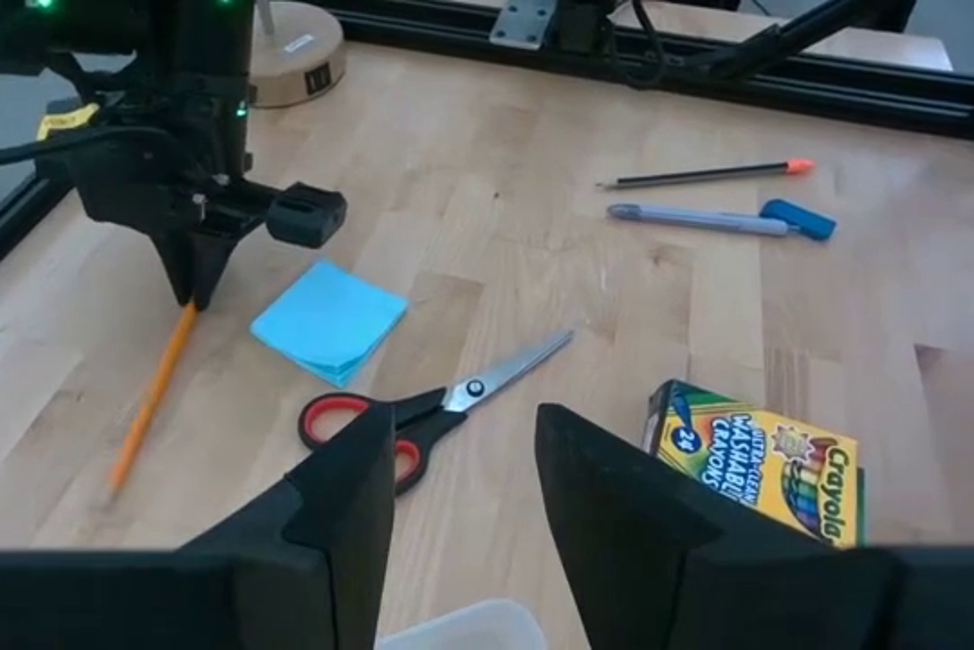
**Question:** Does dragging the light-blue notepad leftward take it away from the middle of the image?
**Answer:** Yes.

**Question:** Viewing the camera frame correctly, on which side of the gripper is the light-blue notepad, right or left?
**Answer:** Left.

